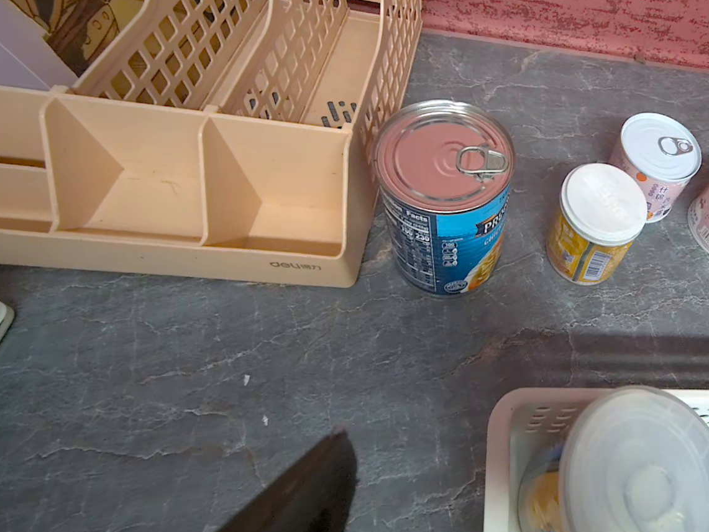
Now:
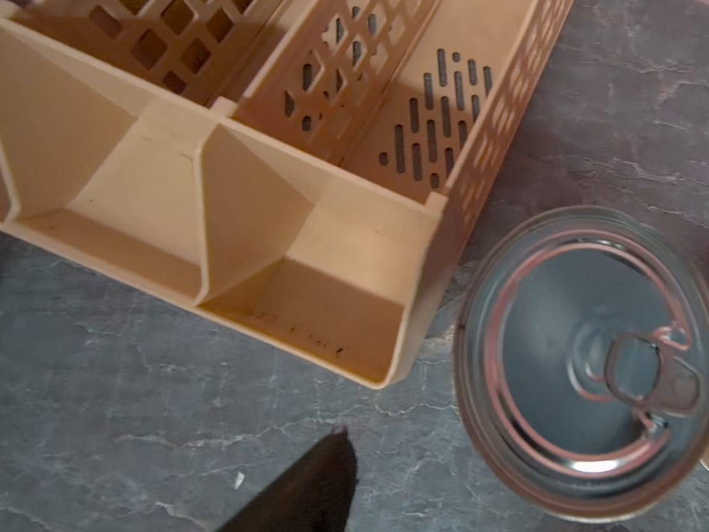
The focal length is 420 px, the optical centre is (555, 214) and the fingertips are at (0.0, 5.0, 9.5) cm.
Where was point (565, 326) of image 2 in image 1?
[431, 150]
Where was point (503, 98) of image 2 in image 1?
[375, 93]
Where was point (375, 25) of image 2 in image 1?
[276, 98]
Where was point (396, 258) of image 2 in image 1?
[329, 219]
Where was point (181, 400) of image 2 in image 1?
[188, 344]
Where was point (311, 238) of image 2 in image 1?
[264, 223]
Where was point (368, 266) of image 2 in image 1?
[312, 229]
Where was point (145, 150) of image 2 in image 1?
[135, 185]
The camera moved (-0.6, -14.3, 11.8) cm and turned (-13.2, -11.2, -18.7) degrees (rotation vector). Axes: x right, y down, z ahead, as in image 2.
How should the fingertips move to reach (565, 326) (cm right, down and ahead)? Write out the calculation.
Match in image 1: (431, 150)
Lens distortion: small
With the camera's turn undone = (431, 150) rotated by (13.2, 11.2, 18.7) degrees = (554, 25)
Parallax in y = 25 - 326 = -301 px
Pixels from centre = 25 - 214 = -189 px
Depth = (focal length * move down - pixels from centre * move ahead) / parallax = (420 * (-14.3) - (-189) * 11.8) / (-301) = (-6006 - (-2230.2)) / (-301) = -3775.8 / (-301) = 12.5 cm
Right of the camera: about 0.3 cm
Down from the camera: about 3.1 cm
Offset = (right, down, depth) - fingertips = (0.3, 3.1, 12.5) - (0.0, 5.0, 9.5) = (0.3, -1.9, 3.0) cm
Between the fingers? no
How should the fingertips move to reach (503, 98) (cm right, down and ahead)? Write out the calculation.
Match in image 1: (375, 93)
Lens distortion: small
With the camera's turn undone = (375, 93) rotated by (13.2, 11.2, 18.7) degrees = (516, -53)
Parallax in y = -53 - 98 = -151 px
Pixels from centre = -53 - 214 = -267 px
Depth = (focal length * move down - pixels from centre * move ahead) / parallax = (420 * (-14.3) - (-267) * 11.8) / (-151) = (-6006 - (-3150.6)) / (-151) = -2855.4 / (-151) = 18.9 cm
Right of the camera: about -2.4 cm
Down from the camera: about -4.9 cm
Offset = (right, down, depth) - fingertips = (-2.4, -4.9, 18.9) - (0.0, 5.0, 9.5) = (-2.4, -9.9, 9.4) cm
Between the fingers? no
